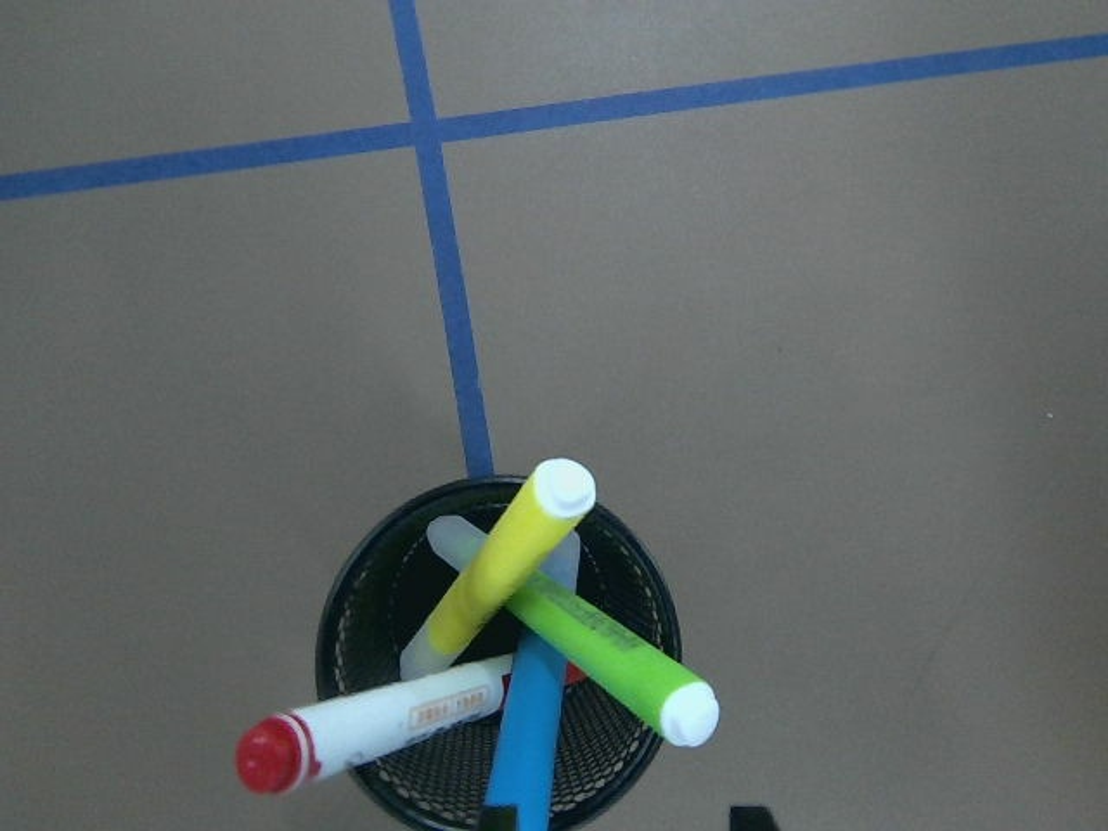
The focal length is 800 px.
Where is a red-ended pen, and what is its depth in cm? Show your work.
Location: (373, 729)
Opposite edges: (366, 692), (387, 754)
Apparent size = √((387 − 366)² + (754 − 692)²) = 65 px
Actual size ≈ 1.6 cm
Distance = focal length × actual size ÷ apparent size = 800 × 1.6 ÷ 65 = 19.7 cm
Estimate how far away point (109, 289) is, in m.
0.285
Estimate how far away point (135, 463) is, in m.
0.280
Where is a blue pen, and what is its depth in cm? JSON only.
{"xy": [528, 736], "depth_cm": 19.6}
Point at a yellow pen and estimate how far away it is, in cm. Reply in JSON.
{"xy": [506, 558], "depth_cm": 20.7}
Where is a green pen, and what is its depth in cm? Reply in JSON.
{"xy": [610, 658], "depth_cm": 19.5}
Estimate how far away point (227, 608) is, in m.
0.277
